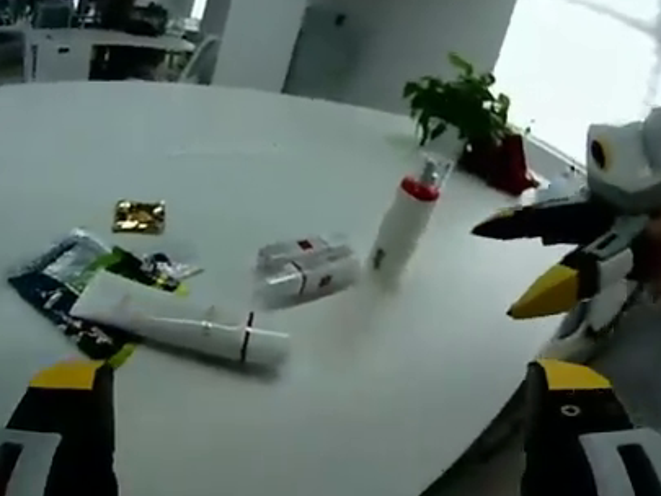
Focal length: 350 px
Query: Depth estimate for the surface at (x=265, y=82), please.
Result: 2.874 m.
Query: Do you have the white table in sight? Return a boolean.
Result: True
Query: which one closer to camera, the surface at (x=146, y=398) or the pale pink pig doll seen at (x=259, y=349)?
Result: Pale pink pig doll not found.
Query: Point to the gold sachet.
Result: (x=137, y=216)
Query: How far does the surface at (x=503, y=75) lie from the point of view of this shot?
Result: 2.150 m.
